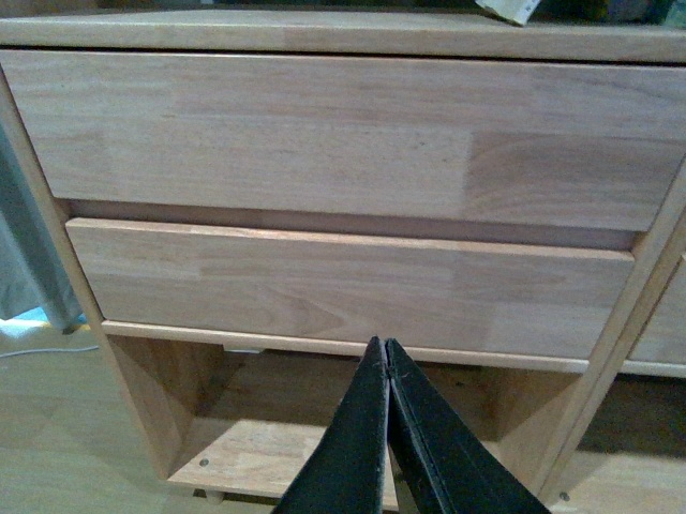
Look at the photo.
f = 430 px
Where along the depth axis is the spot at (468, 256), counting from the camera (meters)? About 0.389 meters.
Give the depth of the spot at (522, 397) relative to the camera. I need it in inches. About 25.4 inches.
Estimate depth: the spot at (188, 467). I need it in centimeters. About 71.5 centimeters.
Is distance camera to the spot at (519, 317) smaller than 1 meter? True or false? True.
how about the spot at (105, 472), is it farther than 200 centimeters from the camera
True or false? False.
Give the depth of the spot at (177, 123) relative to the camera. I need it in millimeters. About 349 millimeters.
